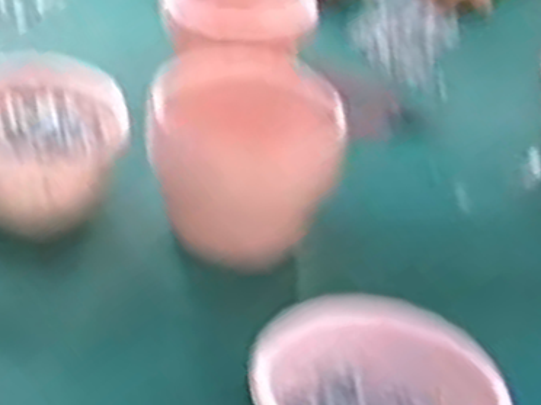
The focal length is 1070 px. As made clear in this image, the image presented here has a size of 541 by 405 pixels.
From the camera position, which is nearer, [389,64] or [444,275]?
[444,275]

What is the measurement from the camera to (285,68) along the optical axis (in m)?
0.933

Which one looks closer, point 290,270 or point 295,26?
point 290,270

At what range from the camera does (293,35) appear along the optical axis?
1.125m

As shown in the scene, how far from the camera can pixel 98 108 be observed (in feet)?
3.013

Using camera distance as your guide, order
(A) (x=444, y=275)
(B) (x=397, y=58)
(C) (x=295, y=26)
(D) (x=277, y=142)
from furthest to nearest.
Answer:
(B) (x=397, y=58) > (C) (x=295, y=26) > (A) (x=444, y=275) > (D) (x=277, y=142)

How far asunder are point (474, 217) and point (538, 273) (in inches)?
3.91

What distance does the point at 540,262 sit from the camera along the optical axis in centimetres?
94.7

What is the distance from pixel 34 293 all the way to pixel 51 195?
8.0 centimetres

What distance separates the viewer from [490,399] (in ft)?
2.200

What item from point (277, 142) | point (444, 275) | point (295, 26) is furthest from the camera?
point (295, 26)

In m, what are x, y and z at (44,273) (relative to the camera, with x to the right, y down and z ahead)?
(-0.181, 0.057, 0.846)

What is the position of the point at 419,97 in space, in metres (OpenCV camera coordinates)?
(0.163, -0.115, 1.210)

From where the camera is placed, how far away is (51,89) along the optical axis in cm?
91.0

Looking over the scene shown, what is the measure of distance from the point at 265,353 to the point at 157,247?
10.27 inches

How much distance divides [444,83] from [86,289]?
0.565m

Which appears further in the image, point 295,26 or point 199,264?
point 295,26

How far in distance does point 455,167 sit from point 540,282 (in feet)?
0.638

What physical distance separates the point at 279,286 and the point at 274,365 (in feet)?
0.640

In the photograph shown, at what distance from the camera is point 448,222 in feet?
3.264

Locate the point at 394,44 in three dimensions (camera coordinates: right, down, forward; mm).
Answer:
(143, -184, 1272)

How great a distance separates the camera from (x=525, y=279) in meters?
0.918

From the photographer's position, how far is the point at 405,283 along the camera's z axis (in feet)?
2.883
